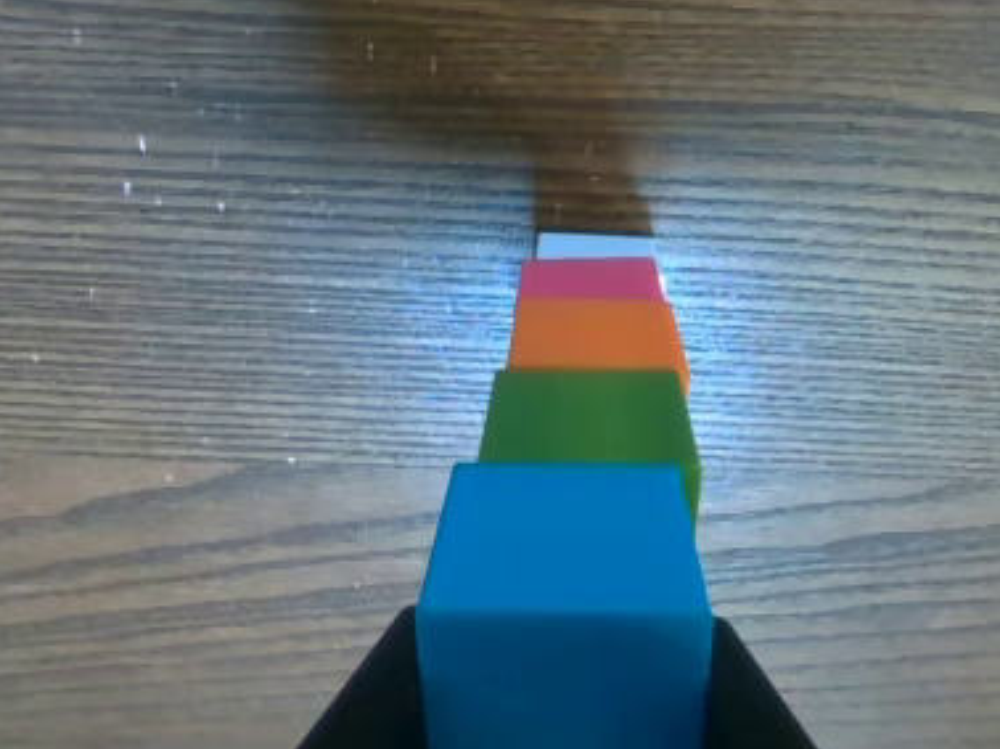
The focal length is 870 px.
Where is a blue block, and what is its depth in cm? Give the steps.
Pixel: (567, 604)
Edges: (419, 640), (710, 640)
Size in the image = 710 − 419 = 291 px
Real size ≈ 2.6 cm
Depth = focal length × real size / size in the image = 870 × 2.6 / 291 = 7.8 cm
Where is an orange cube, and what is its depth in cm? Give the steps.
Pixel: (578, 332)
Edges: (515, 327), (681, 345)
Size in the image = √((681 − 515)² + (345 − 327)²) = 167 px
Real size ≈ 2.6 cm
Depth = focal length × real size / size in the image = 870 × 2.6 / 167 = 13.5 cm
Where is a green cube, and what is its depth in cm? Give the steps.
Pixel: (567, 414)
Edges: (494, 395), (694, 445)
Size in the image = √((694 − 494)² + (445 − 395)²) = 206 px
Real size ≈ 2.7 cm
Depth = focal length × real size / size in the image = 870 × 2.7 / 206 = 11.4 cm
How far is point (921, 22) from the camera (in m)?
0.171
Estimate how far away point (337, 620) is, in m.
0.240
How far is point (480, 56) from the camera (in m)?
0.175
